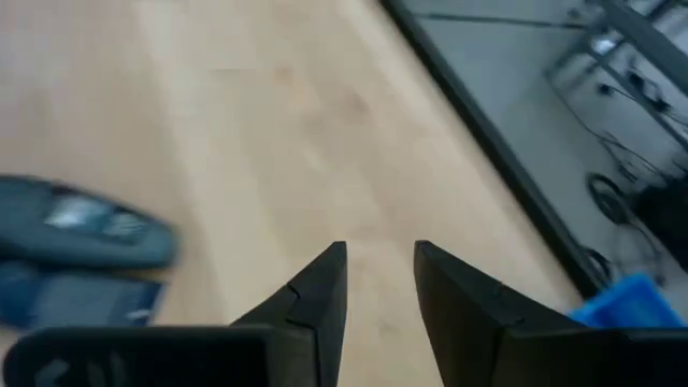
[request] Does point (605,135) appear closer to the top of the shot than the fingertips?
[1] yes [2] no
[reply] [1]
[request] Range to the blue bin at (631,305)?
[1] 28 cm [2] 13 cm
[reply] [1]
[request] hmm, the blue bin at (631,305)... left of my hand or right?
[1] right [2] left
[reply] [1]
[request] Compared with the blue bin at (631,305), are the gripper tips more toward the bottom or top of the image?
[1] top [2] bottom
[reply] [1]
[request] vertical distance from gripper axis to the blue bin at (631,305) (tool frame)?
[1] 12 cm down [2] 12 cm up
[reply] [1]
